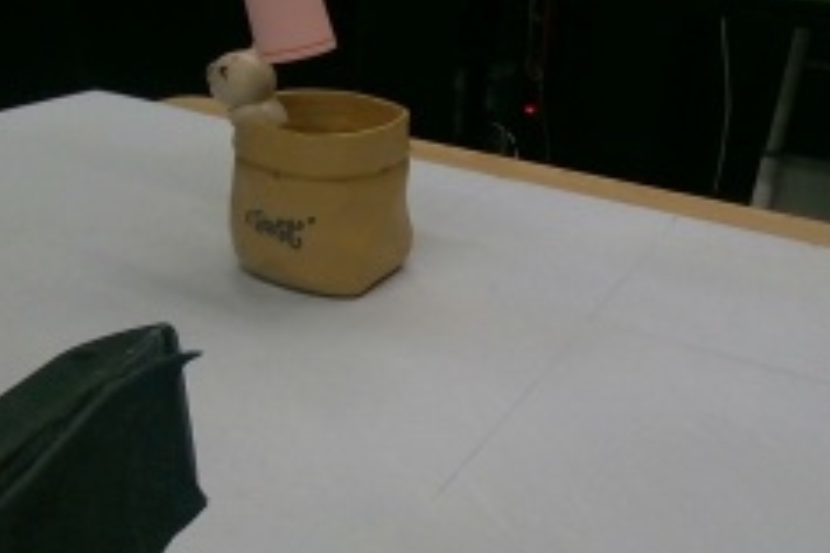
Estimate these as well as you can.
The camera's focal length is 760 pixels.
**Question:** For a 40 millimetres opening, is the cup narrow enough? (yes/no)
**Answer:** No.

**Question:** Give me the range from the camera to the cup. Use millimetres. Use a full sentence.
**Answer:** The cup sits 319 millimetres from the camera.

